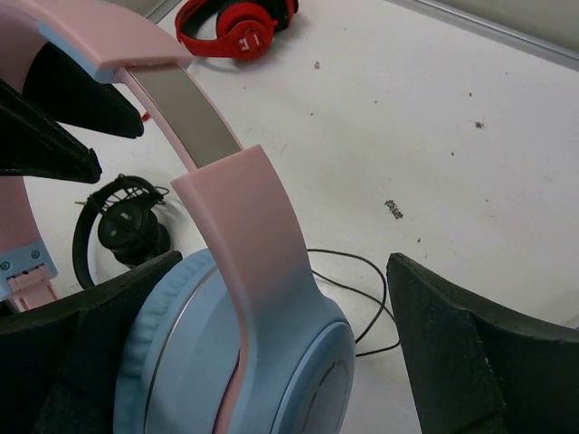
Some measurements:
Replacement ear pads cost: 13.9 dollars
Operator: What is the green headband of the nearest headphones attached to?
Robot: The headband is pink, not green.
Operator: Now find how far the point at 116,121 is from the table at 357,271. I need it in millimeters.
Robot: 328
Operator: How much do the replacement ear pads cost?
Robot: The replacement ear pads cost 13.9 dollars.
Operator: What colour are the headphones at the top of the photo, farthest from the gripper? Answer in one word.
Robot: Red
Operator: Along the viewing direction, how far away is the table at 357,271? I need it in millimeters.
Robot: 423
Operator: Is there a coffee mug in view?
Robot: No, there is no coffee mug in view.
